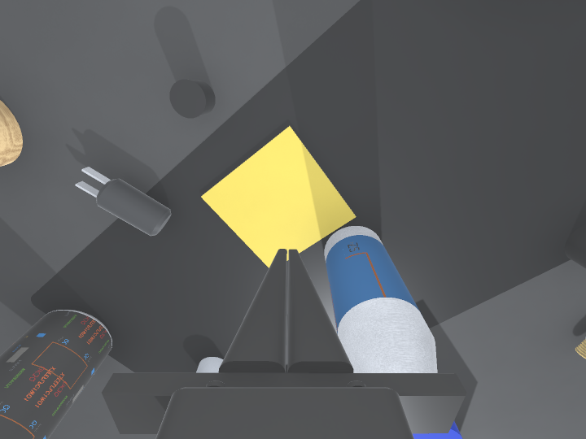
For the TCP to aim directly at the charger @ column 128, row 203, the required in-plane correction is 10.7 cm left and 0.4 cm up.
In its own frame, the gripper should go toward the tile @ column 279, row 199 by 0.6 cm left and 0.0 cm up.
I need to move sideways to line up with the spot at pixel column 15, row 331, and the move is 26.2 cm left.
